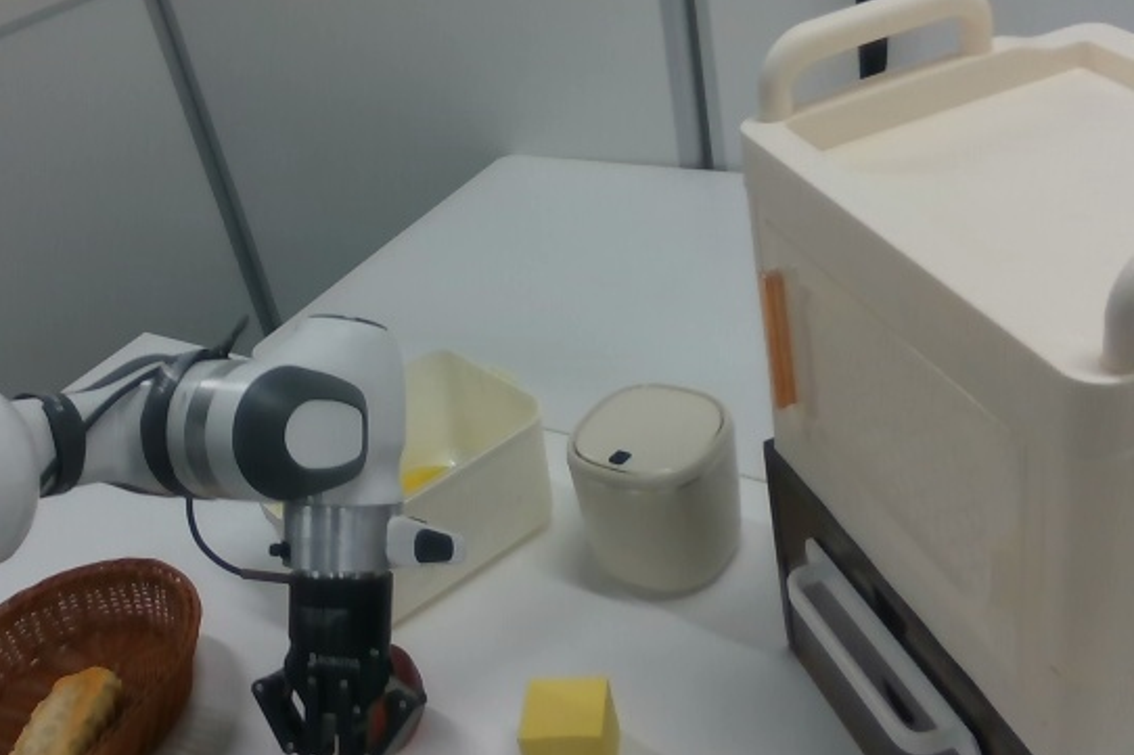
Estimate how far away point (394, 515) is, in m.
0.90
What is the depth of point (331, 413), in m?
0.83
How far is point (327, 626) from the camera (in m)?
0.88
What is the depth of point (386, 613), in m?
0.91
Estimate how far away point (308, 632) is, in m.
0.89
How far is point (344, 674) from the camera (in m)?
0.91
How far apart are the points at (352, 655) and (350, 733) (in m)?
0.05
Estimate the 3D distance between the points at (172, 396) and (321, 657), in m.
0.22
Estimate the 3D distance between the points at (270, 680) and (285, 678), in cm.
1.3
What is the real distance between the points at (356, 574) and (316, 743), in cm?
13.0
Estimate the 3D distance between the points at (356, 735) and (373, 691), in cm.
3.6
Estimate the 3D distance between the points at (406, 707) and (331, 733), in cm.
7.8
